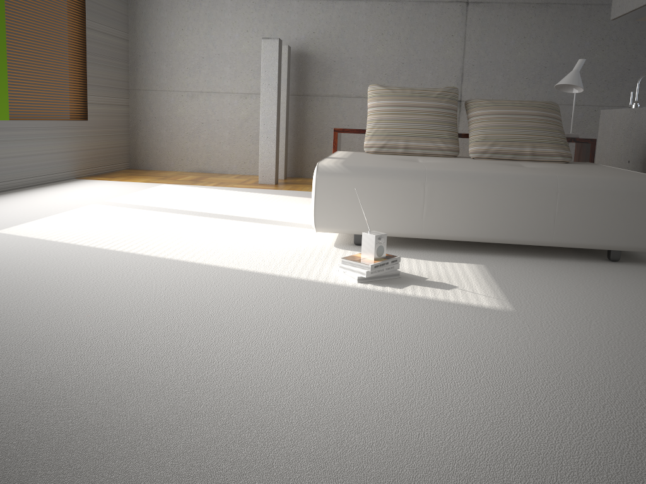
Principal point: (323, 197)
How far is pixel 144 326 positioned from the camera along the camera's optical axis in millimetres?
2075

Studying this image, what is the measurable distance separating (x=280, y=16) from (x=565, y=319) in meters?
5.91

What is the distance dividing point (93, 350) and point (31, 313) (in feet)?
1.58

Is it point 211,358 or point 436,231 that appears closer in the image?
point 211,358

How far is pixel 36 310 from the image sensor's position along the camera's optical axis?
86.6 inches

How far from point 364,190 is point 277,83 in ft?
11.0

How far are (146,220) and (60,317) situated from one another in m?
2.04

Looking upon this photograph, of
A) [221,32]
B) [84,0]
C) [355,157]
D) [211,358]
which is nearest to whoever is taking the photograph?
[211,358]

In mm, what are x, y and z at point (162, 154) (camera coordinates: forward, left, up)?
(7689, 2214, 590)

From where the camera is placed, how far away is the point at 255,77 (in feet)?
24.3

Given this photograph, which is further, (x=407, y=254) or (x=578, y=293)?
(x=407, y=254)

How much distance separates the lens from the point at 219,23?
24.1 feet

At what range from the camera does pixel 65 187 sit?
18.6 feet

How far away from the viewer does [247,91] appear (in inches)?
293

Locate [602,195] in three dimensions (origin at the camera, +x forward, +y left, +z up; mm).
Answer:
(3264, -1634, 14)

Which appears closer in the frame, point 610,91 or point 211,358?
point 211,358

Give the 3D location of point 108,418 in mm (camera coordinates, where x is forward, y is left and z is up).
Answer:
(1446, 555, -574)

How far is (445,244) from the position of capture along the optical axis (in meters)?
3.71

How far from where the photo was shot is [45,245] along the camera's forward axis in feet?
10.6

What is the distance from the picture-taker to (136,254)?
3.11m

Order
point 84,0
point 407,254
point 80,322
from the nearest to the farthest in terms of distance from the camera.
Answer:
point 80,322 → point 407,254 → point 84,0

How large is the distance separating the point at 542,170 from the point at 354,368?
7.69 feet

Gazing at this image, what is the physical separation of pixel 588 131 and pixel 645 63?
1.04m
